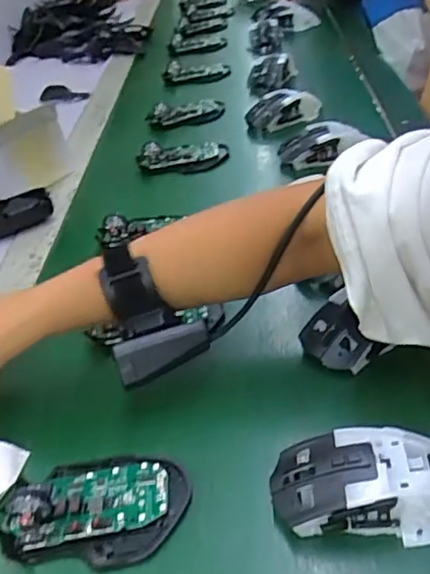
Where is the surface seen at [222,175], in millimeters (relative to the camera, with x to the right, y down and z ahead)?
(10, -142, 743)

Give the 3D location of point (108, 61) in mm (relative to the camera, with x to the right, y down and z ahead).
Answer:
(-226, -479, 1253)

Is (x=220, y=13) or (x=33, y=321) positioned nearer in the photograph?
(x=33, y=321)

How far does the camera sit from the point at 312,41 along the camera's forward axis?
122.7 centimetres

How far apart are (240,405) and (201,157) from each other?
1.289ft

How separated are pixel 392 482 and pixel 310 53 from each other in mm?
1087

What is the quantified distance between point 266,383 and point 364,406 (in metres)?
0.089

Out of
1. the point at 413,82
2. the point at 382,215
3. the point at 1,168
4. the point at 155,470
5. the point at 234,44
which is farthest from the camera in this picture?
the point at 413,82

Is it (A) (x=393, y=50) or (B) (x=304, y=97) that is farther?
(A) (x=393, y=50)

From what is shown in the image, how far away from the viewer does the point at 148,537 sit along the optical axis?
34.6 centimetres

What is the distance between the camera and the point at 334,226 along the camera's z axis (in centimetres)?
35.2

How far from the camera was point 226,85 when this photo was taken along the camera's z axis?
1004 millimetres

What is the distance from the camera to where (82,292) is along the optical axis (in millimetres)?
401

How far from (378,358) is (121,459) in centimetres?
19.7

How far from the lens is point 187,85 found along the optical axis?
101.0cm

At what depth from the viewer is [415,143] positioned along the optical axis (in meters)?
0.335

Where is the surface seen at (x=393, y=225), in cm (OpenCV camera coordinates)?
(10.2, -3.5, 32.7)

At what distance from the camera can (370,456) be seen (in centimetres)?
32.3

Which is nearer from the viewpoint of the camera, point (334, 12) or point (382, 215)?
point (382, 215)

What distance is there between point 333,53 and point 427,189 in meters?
1.042

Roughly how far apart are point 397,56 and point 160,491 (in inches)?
48.65

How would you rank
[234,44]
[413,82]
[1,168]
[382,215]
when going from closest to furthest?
[382,215], [1,168], [234,44], [413,82]

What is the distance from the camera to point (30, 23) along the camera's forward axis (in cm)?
144.2
